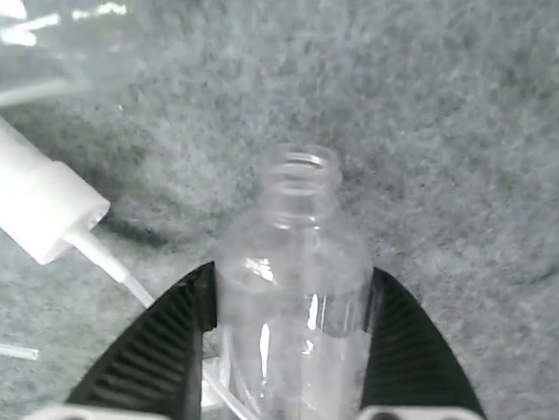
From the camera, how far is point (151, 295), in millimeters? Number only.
152
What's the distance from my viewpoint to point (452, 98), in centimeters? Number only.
10.9
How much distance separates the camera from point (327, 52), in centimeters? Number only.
10.6
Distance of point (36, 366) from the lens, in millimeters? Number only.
177
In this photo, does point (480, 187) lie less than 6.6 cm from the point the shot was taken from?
No
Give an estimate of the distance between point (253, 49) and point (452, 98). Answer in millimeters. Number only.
51
